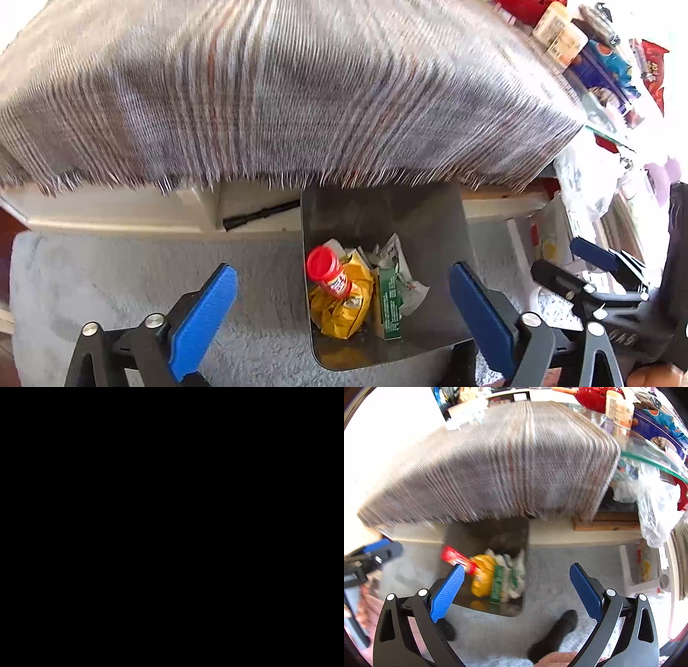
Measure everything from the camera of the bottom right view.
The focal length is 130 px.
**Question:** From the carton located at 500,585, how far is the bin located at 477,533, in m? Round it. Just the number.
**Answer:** 0.17

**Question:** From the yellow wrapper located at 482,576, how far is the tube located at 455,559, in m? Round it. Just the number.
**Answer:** 0.08

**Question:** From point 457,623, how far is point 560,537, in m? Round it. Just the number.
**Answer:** 0.49

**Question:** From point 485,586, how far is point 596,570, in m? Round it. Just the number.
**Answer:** 0.37

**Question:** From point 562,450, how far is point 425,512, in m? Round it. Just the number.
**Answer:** 0.30

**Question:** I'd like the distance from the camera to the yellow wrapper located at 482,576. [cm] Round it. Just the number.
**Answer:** 30

